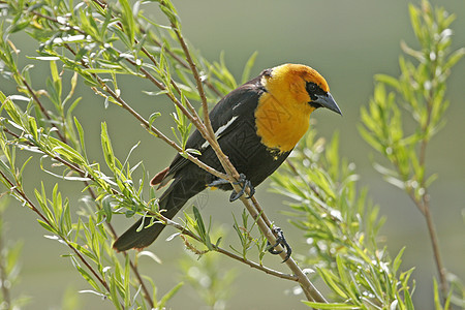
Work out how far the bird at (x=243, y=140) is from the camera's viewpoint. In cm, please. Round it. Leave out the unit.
79

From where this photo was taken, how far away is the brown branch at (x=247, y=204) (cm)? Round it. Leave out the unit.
61

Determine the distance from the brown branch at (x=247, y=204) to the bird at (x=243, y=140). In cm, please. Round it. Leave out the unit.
19

